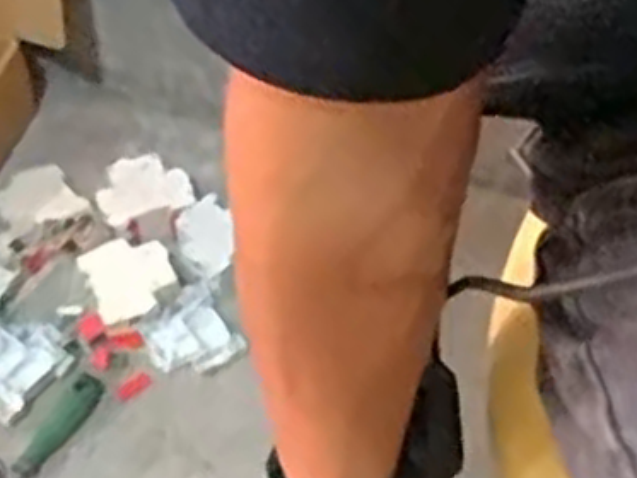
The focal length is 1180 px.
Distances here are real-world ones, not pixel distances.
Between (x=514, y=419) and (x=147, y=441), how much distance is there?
0.436m

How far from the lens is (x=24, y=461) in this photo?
856 millimetres

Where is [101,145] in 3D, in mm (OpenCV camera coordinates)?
(-195, -83, 1069)

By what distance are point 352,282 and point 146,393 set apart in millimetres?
551

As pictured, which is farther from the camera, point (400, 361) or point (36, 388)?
point (36, 388)

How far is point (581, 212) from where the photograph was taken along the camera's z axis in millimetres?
405

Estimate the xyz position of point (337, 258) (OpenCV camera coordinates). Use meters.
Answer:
(0.006, 0.006, 0.379)

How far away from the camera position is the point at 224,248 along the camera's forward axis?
0.969 m

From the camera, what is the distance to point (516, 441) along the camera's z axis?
0.497m

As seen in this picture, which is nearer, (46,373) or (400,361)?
(400,361)

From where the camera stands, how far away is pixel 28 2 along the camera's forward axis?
3.871ft

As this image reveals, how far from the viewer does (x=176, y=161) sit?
41.31 inches

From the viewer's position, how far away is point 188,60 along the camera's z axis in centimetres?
103.9

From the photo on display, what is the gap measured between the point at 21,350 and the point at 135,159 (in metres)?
0.203

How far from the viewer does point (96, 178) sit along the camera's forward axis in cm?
103.9

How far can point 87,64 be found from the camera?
1098mm

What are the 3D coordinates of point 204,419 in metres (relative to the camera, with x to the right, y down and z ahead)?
(-0.086, 0.136, 0.882)

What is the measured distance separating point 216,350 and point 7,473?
185mm

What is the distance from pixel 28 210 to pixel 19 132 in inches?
3.28
